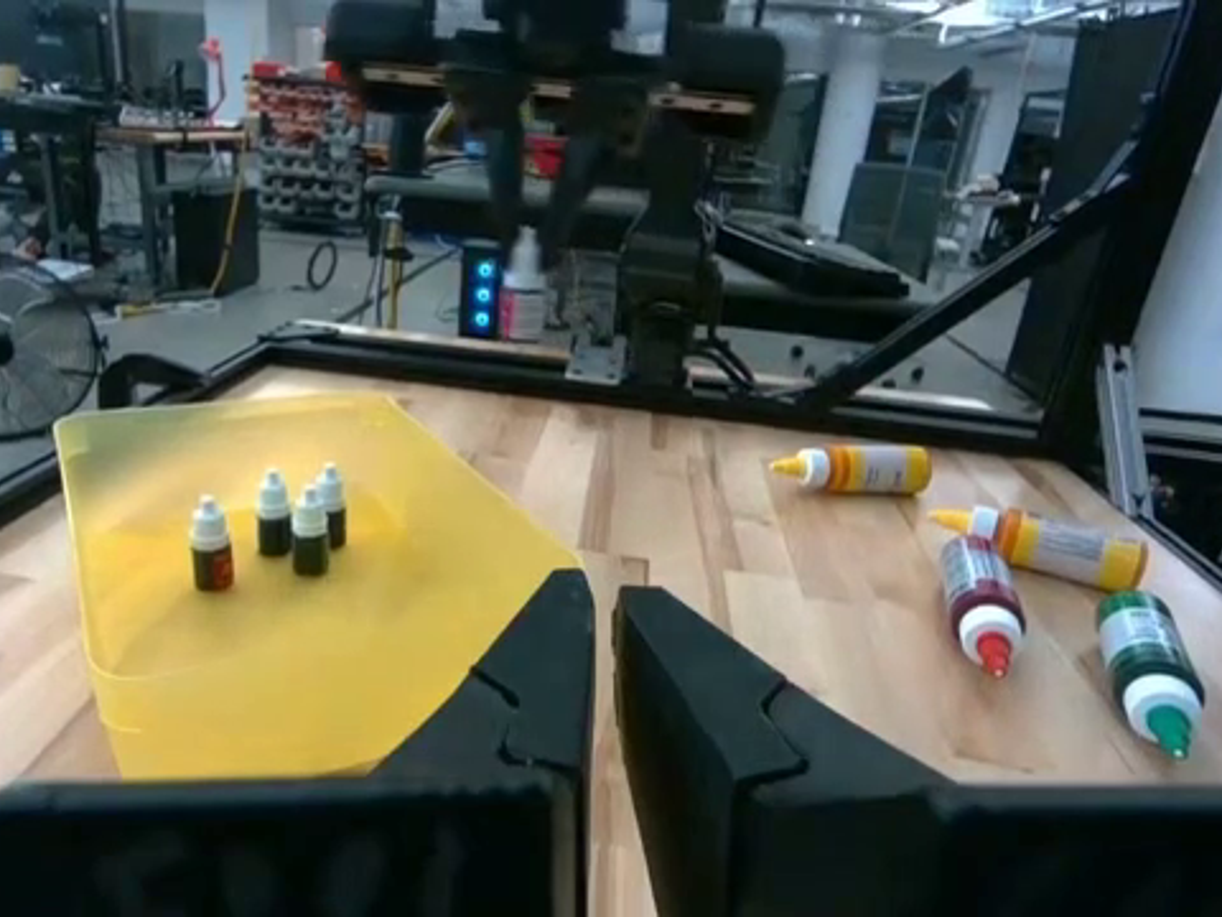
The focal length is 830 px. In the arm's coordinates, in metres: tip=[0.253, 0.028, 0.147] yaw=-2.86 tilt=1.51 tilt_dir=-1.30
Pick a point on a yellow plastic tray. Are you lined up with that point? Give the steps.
Yellow plastic tray: at (266, 678)
Spot straight below the gripper: below the image
Gap right in the image ≈ -0.098 m
Gap up in the image ≈ 0.153 m
Image right, in the arm's axes = (cos(yaw), sin(yaw)) = (cos(-2.86), sin(-2.86)) = (-0.961, -0.278)
Image up, in the arm's axes = (-sin(yaw), cos(yaw)) = (0.278, -0.961)
Move = gap right × image right + gap up × image up = -0.098 × (-0.961, -0.278) + 0.153 × (0.278, -0.961) = (0.137, -0.120) m
Target = tip + move = (0.253, 0.028) + (0.137, -0.120) = (0.390, -0.092) m
Distance to move = √(0.137² + (-0.120)²) = 0.182 m
Lined up (within 0.02 m)? 0.182 ≥ 0.02, so no
